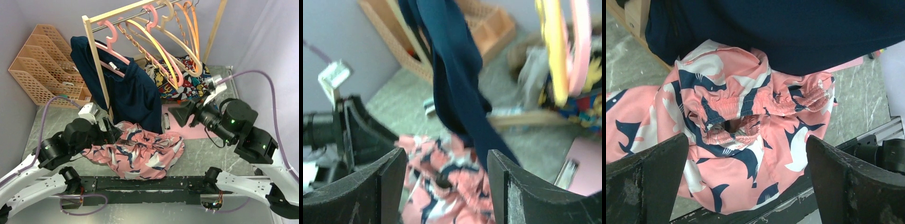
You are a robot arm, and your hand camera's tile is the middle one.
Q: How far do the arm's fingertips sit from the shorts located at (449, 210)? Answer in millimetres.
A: Looks like 363 mm.
